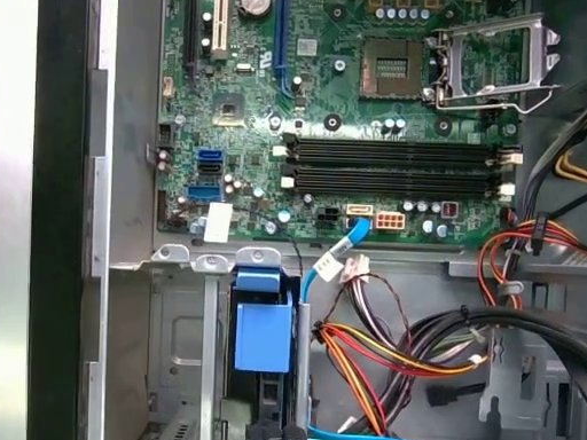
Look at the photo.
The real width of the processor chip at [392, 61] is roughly 4 cm.
